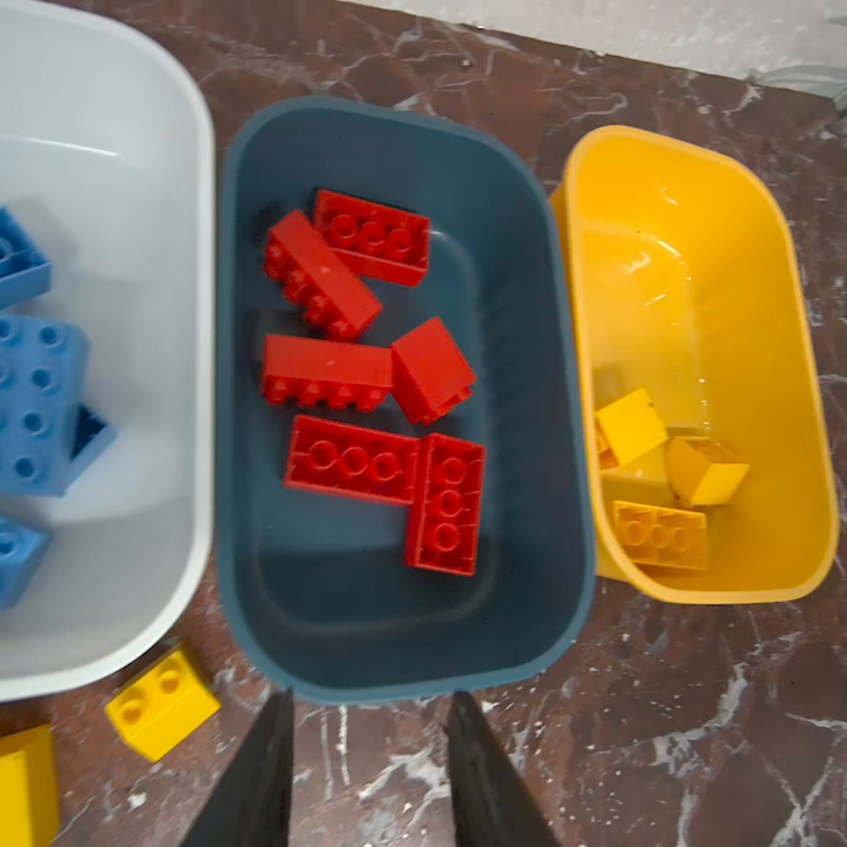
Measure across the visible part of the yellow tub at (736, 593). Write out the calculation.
Actual size ≈ 24.8 cm
Opposite edges: (668, 137), (725, 604)
Size in the image = √((725 - 668)² + (604 - 137)²) = 470 px
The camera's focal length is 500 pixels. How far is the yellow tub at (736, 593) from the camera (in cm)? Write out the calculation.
Depth = focal length × actual size / size in the image = 500 × 24.8 / 470 = 26.4 cm
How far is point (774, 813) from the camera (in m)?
0.303
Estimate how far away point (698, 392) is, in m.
0.346
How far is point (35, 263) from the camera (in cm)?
22.2
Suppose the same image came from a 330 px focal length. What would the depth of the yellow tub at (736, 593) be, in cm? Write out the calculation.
Depth = focal length × actual size / size in the image = 330 × 24.8 / 470 = 17.4 cm
